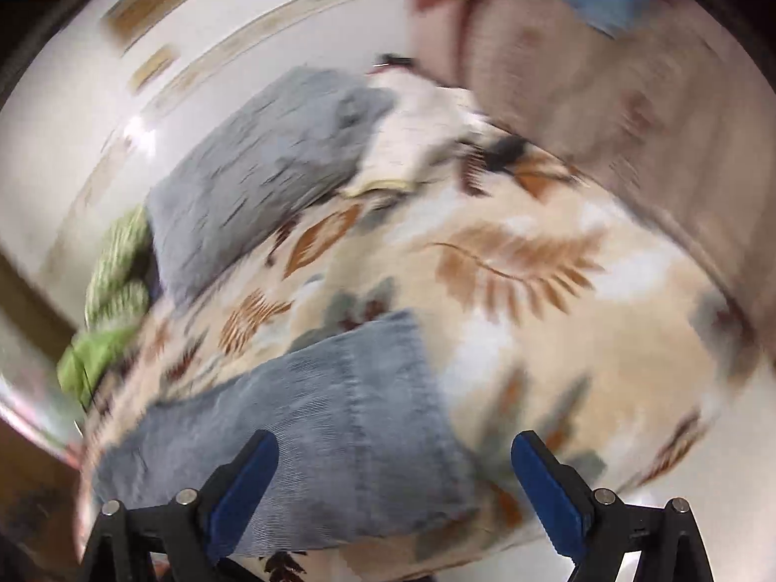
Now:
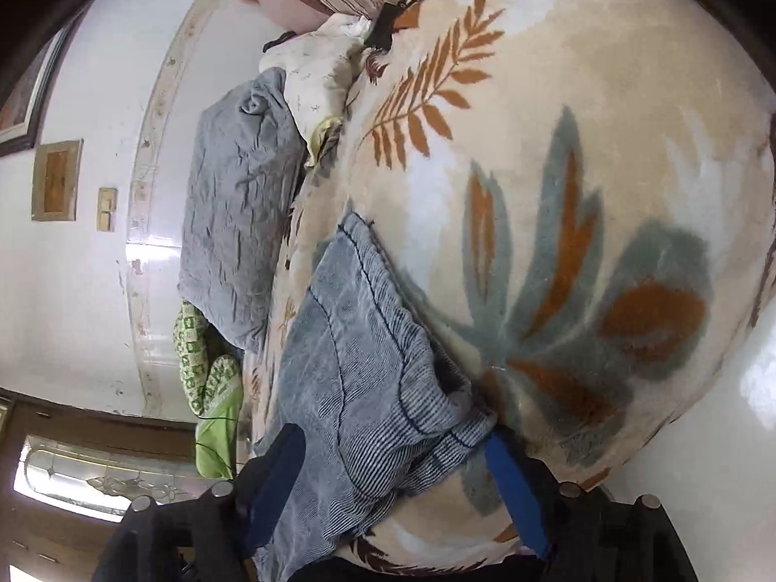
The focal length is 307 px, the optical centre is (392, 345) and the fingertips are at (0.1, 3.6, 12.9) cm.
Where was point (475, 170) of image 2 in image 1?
[520, 365]
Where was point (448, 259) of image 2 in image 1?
[477, 407]
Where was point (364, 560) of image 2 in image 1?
[267, 570]
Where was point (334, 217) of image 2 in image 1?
[366, 275]
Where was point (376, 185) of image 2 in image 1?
[430, 298]
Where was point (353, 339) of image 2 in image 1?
[381, 415]
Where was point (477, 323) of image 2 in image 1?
[479, 453]
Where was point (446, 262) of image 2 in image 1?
[475, 408]
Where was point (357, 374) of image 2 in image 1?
[375, 444]
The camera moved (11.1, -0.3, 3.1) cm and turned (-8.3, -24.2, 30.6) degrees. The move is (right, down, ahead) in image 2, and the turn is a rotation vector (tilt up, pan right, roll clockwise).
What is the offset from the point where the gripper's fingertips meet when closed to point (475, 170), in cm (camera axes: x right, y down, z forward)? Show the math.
Match in image 1: (520, 365)
Lens distortion: noticeable, but triangulation still works here
With the camera's turn undone = (520, 365) rotated by (8.3, 24.2, -30.6) degrees = (691, 185)
Shift in x = 691 - 475 = 216 px
Pixels from centre = 691 - 392 = 299 px
Depth = (focal length · move right - pixels from centre · move ahead) / shift = (307 · 11.1 - 299 · 3.1) / 216 = (3407.7 - 926.9) / 216 = 2480.8 / 216 = 11.5 cm
Right of the camera ≈ 3.6 cm
Down from the camera ≈ -7.7 cm
Offset = (right, down, depth) - fingertips = (3.6, -7.7, 11.5) - (0.1, 3.6, 12.9) = (3.5, -11.3, -1.4) cm
If I closed now, would that point be between the fingertips? no
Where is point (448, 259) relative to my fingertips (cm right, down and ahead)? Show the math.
Match in image 1: (477, 407)
Lens distortion: small
With the camera's turn undone = (477, 407) rotated by (8.3, 24.2, -30.6) degrees = (653, 268)
Shift in x = 653 - 448 = 205 px
Pixels from centre = 653 - 392 = 261 px
Depth = (focal length · move right - pixels from centre · move ahead) / shift = (307 · 11.1 - 261 · 3.1) / 205 = (3407.7 - 809.1) / 205 = 2598.6 / 205 = 12.7 cm
Right of the camera ≈ 2.4 cm
Down from the camera ≈ -3.7 cm
Offset = (right, down, depth) - fingertips = (2.4, -3.7, 12.7) - (0.1, 3.6, 12.9) = (2.3, -7.3, -0.2) cm
If I closed now, would that point be between the fingertips? no
